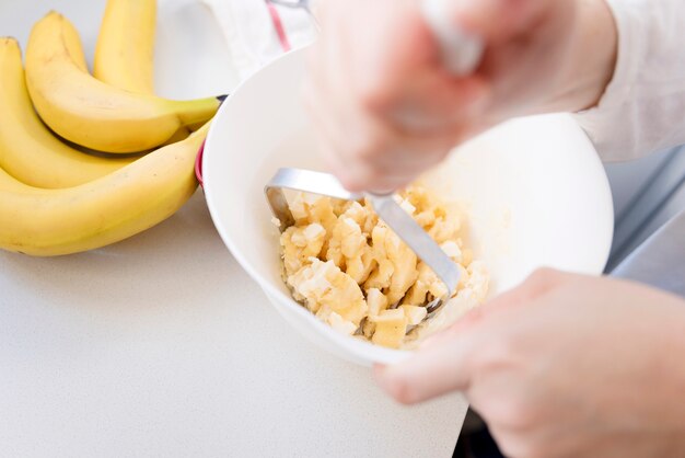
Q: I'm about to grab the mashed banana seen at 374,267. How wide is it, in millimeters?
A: 126
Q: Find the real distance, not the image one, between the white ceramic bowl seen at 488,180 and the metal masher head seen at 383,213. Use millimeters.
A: 111
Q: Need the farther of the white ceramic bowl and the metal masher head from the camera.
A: white ceramic bowl
